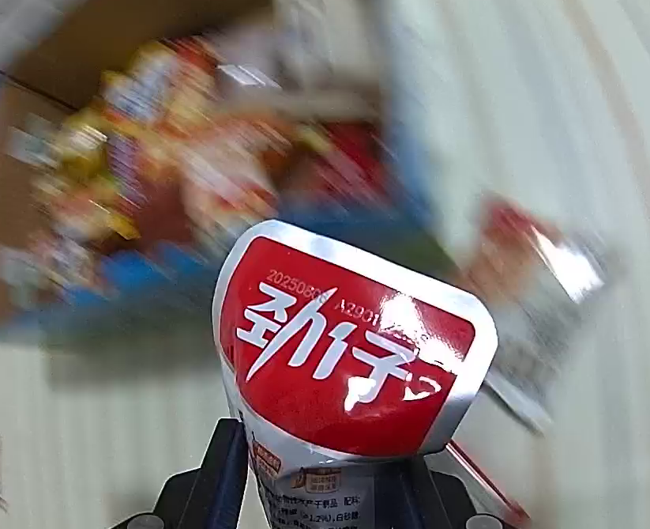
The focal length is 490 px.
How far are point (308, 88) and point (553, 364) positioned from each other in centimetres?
20.1

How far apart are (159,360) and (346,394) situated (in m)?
0.28

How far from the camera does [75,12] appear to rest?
0.32 metres

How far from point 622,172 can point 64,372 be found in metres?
0.46

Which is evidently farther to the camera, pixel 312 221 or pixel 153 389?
pixel 153 389

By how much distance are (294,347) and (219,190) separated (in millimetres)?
197

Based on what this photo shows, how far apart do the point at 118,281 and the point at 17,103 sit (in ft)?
0.95

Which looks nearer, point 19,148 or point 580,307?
point 580,307

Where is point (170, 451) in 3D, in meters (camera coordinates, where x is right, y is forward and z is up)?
(-0.112, 0.320, -0.132)

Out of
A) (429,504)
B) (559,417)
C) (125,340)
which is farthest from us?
(125,340)

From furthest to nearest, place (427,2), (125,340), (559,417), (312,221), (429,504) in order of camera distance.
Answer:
(125,340) > (427,2) > (559,417) > (312,221) > (429,504)

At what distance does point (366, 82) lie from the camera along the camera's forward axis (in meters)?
0.27

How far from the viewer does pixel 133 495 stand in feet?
1.07

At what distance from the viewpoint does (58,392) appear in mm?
389

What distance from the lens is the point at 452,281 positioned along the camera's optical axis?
263mm

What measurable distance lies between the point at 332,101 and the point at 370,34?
0.162ft

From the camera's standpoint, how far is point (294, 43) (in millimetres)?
282

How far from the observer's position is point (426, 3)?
309 mm

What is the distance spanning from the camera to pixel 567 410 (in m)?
0.22

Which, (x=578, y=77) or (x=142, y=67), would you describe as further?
(x=142, y=67)

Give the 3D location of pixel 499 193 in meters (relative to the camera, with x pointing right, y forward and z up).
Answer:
(0.098, 0.261, 0.041)

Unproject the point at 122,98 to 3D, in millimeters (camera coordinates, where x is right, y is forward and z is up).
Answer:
(-162, 356, 137)

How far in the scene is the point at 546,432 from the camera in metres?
0.22
